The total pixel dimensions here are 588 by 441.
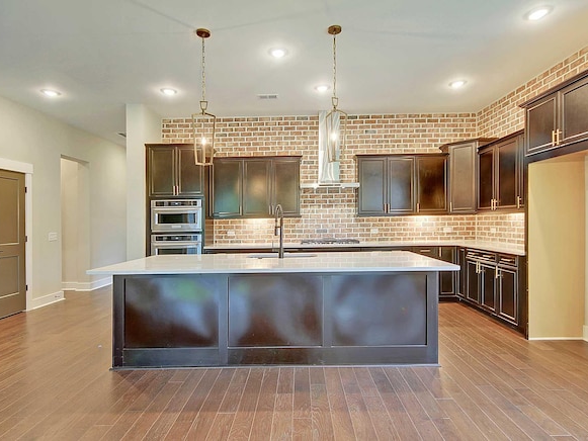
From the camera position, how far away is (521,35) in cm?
334

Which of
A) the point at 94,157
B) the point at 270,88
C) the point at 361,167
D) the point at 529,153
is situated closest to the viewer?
the point at 529,153

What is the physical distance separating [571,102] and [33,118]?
689 centimetres

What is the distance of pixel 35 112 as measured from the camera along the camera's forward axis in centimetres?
543

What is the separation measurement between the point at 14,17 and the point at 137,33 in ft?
3.12

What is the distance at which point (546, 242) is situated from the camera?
380cm

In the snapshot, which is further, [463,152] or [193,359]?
[463,152]

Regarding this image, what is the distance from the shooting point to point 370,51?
363cm

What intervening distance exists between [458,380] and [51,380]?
10.9ft

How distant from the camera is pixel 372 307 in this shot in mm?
3114

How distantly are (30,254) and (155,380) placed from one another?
3.89 meters

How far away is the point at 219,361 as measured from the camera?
3.09 metres

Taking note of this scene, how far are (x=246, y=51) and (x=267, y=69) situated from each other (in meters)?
0.47

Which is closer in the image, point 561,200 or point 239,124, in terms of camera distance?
point 561,200

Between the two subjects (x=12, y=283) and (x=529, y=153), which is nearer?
(x=529, y=153)

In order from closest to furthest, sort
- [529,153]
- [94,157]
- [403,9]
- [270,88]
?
[403,9]
[529,153]
[270,88]
[94,157]

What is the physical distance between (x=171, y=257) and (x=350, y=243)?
2773 millimetres

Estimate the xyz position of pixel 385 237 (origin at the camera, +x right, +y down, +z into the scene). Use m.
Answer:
(1.53, 0.28, 5.90)

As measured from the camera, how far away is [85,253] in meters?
6.81

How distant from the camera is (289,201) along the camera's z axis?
5.53 metres

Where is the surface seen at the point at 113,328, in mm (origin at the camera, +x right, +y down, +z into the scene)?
(-1575, 941, 3069)

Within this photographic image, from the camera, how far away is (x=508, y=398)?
8.36 ft

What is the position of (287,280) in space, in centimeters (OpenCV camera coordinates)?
(-5, 54, 312)
